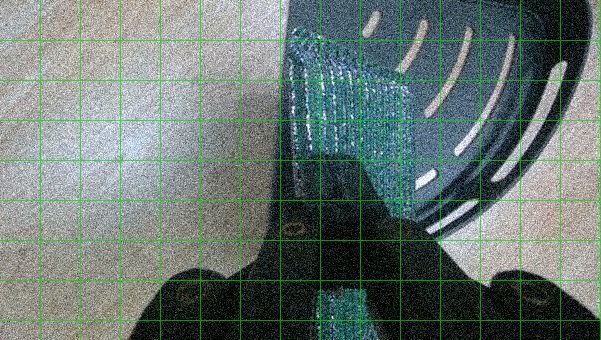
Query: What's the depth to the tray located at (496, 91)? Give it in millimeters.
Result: 256 millimeters.
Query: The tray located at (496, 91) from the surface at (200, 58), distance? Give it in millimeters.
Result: 241 millimeters.
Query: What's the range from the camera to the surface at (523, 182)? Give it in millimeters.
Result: 259 millimeters.
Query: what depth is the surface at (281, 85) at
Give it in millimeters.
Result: 233 millimeters.
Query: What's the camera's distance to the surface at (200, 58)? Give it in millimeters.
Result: 226 millimeters.
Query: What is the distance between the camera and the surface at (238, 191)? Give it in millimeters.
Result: 227 millimeters.
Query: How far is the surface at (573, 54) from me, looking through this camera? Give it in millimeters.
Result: 236 millimeters.
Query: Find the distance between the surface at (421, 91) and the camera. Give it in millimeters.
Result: 247 millimeters.
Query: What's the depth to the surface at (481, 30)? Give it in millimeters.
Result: 254 millimeters.
